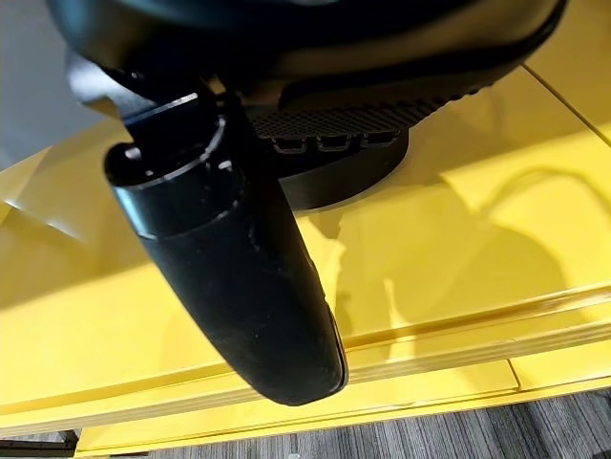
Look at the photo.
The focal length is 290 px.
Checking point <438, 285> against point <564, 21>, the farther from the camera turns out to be point <564, 21>.
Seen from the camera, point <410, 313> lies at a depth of 0.16 m.
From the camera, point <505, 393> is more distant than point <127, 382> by 0.25 m.
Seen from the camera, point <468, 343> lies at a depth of 0.14 m.
